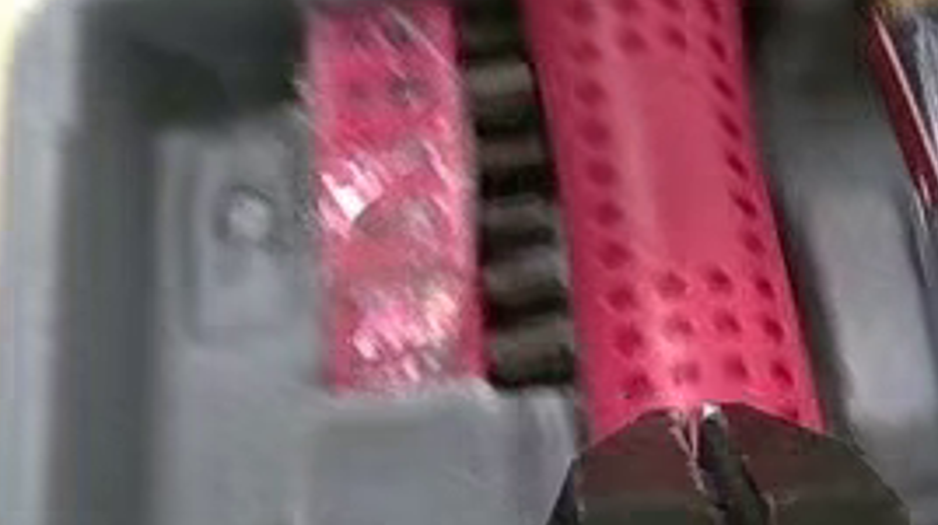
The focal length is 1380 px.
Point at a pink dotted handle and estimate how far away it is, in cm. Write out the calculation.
Location: (687, 323)
Endpoints: (556, 188), (757, 155)
Size in the image = √((757 - 556)² + (188 - 155)²) = 204 px
Physical size ≈ 2.0 cm
Distance = focal length · physical size / size in the image = 1380 · 2.0 / 204 = 13.5 cm
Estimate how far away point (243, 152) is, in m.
0.16
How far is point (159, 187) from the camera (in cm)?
16.0
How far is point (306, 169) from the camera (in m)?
0.16
